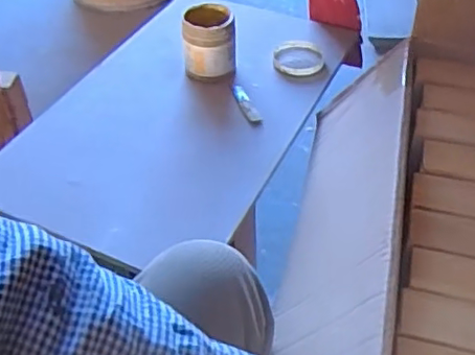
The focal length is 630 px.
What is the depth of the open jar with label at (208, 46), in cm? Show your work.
Edges: (208, 3), (208, 80)
True size ~ 12.3 cm
Apparent size = 80 - 3 = 77 px
Depth = focal length * true size / apparent size = 630 * 12.3 / 77 = 100.6 cm
